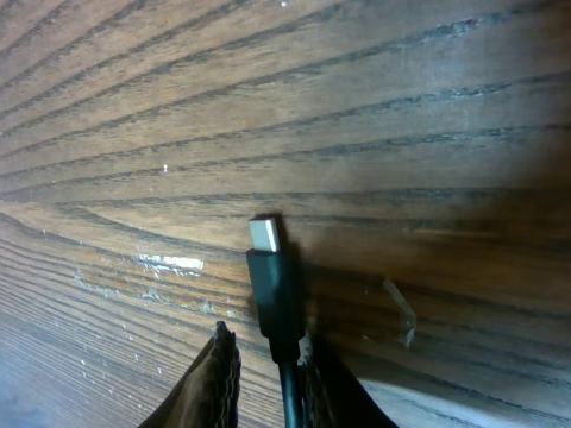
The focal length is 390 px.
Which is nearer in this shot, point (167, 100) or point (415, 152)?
point (415, 152)

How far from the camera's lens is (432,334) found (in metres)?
0.078

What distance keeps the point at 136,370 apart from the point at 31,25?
0.128m

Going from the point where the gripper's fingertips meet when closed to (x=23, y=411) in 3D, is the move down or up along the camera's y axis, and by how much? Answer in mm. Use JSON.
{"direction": "down", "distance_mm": 121}

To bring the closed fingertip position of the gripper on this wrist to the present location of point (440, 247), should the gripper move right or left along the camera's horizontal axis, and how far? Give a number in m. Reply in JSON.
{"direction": "right", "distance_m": 0.029}

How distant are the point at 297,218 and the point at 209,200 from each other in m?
0.024

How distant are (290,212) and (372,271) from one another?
0.021m

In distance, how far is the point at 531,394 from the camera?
7.2 cm

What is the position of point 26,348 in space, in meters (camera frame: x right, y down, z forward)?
(-0.153, 0.080, 0.224)

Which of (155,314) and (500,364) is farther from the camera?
(155,314)

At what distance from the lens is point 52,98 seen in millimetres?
111

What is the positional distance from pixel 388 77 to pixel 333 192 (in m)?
0.024

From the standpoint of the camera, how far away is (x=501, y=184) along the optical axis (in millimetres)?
60

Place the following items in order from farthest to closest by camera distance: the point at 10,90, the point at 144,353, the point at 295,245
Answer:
the point at 144,353
the point at 10,90
the point at 295,245

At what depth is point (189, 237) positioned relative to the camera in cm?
10.4

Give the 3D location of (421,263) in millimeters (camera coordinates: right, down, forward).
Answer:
(26, 9, 73)

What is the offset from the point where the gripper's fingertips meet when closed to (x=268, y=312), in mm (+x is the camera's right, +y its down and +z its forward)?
(-2, -12, -7)

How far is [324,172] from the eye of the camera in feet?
0.247

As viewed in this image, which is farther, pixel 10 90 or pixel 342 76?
pixel 10 90

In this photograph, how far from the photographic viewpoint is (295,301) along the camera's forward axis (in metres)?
0.089

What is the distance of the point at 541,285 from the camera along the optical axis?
0.208ft

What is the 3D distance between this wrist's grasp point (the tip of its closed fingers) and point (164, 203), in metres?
0.049

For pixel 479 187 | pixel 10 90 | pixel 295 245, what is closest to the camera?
pixel 479 187

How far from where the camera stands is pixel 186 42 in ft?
0.260

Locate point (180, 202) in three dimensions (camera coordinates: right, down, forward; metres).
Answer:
(-0.028, -0.003, 0.100)

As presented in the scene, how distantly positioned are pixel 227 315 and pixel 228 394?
0.121ft

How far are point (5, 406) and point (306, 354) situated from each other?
0.355 m
